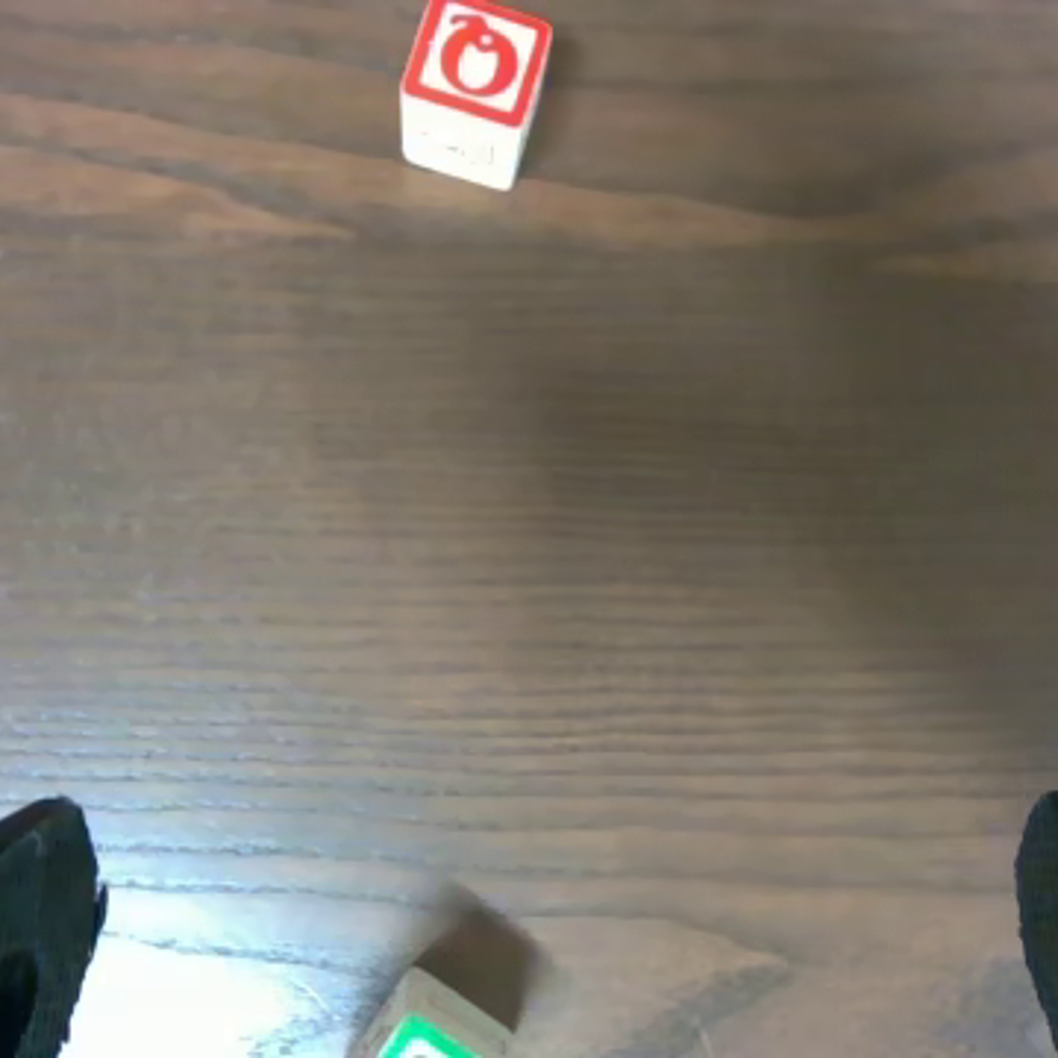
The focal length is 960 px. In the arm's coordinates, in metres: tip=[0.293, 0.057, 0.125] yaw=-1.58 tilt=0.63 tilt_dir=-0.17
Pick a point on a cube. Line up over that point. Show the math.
Cube: at (477, 60)
Spot straight below the gripper: (479, 778)
Gap right in the picture: about -0.006 m
Gap up in the picture: about 0.164 m
Picture right, in the arm's axes = (cos(yaw), sin(yaw)) = (cos(-1.58), sin(-1.58)) = (-0.009, -1.000)
Picture up, in the arm's axes = (-sin(yaw), cos(yaw)) = (1.000, -0.009)
Move = gap right * picture right + gap up * picture up = -0.006 * (-0.009, -1.000) + 0.164 * (1.000, -0.009) = (0.164, 0.005) m
New position = tip + move = (0.293, 0.057) + (0.164, 0.005) = (0.457, 0.062) m
Length of the move = sqrt(0.164^2 + 0.005^2) = 0.164 m
Lined up already (within 0.02 m)? 0.164 >= 0.02, so no
